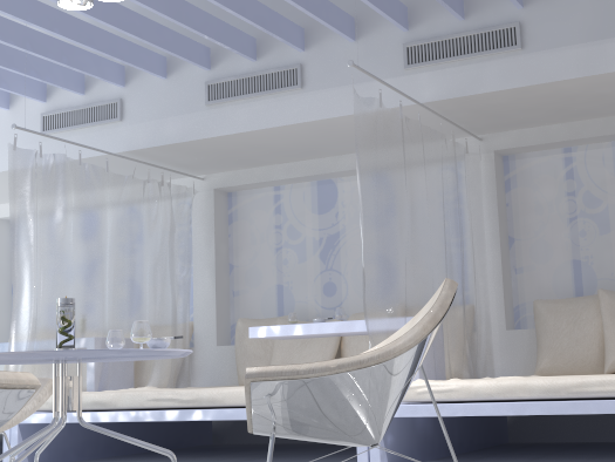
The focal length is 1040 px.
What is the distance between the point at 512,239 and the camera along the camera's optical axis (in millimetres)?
6956

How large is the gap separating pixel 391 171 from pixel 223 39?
1488 mm

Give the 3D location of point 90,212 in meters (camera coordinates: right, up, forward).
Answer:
(-1.40, 0.12, 6.69)

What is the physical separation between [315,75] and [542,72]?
1.43 m

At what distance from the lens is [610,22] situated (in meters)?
5.59

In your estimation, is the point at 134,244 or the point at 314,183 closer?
the point at 134,244

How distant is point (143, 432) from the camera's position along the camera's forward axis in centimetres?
689

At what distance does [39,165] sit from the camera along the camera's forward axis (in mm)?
6334

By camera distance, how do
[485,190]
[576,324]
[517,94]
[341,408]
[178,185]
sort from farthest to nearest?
[178,185], [485,190], [576,324], [517,94], [341,408]

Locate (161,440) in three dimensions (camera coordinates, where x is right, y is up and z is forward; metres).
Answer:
(-0.99, -1.41, 7.05)

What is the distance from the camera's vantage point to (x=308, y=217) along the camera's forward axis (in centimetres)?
769

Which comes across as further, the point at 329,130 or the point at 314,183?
the point at 314,183

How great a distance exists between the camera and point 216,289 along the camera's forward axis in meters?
7.77

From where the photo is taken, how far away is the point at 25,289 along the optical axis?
20.1 feet

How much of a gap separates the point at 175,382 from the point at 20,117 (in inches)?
87.4

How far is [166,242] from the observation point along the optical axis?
7.37m

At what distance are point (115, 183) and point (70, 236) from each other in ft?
2.15

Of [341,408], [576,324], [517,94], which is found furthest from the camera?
[576,324]

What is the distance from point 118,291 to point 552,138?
3.02 meters

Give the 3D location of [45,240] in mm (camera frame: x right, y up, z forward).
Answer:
(-1593, -59, 6314)

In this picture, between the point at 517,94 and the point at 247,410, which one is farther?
the point at 517,94

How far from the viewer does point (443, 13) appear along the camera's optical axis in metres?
6.06

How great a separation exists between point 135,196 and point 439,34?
2.42m
